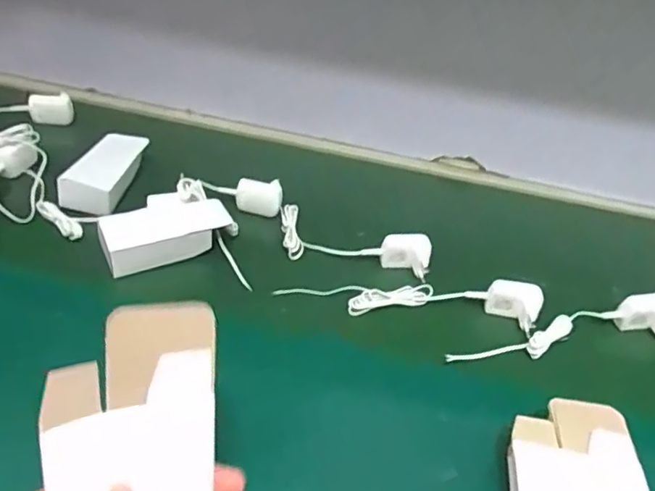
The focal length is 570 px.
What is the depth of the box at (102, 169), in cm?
75.1
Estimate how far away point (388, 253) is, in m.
0.692
